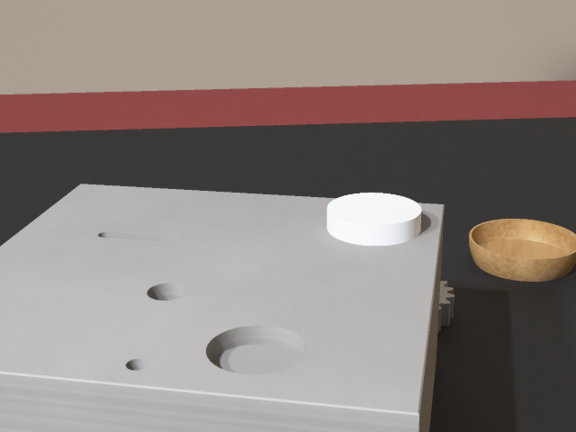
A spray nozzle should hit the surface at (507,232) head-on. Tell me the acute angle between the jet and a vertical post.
about 76 degrees
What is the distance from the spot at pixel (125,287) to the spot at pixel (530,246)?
about 297 mm
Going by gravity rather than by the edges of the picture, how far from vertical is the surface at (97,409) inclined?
about 0 degrees
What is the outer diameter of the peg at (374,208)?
about 37 mm
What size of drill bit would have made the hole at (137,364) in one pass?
about 7 mm
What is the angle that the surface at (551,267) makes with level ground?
about 80 degrees
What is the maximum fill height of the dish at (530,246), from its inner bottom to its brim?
about 12 mm
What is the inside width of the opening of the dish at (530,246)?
about 59 mm
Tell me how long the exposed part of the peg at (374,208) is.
about 8 mm
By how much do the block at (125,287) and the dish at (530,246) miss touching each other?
about 100 mm
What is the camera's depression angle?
about 21 degrees
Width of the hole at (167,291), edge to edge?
about 14 mm
